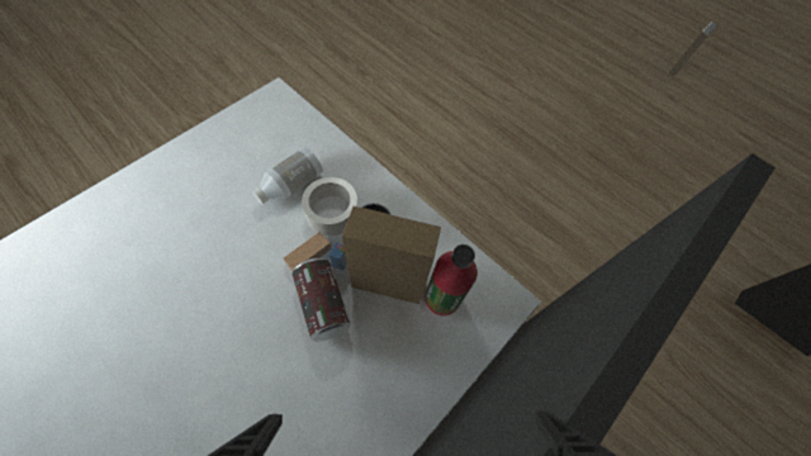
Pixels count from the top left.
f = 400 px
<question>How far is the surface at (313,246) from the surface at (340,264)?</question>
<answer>6 cm</answer>
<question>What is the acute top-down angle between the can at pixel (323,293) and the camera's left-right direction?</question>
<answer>68 degrees</answer>
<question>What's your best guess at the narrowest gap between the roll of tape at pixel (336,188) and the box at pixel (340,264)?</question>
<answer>4 cm</answer>
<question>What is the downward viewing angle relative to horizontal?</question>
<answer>63 degrees</answer>
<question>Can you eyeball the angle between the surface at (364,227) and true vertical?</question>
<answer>90 degrees</answer>
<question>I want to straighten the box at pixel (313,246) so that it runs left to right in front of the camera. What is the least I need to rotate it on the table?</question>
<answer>43 degrees</answer>
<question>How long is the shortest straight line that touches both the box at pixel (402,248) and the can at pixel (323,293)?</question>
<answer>2 cm</answer>
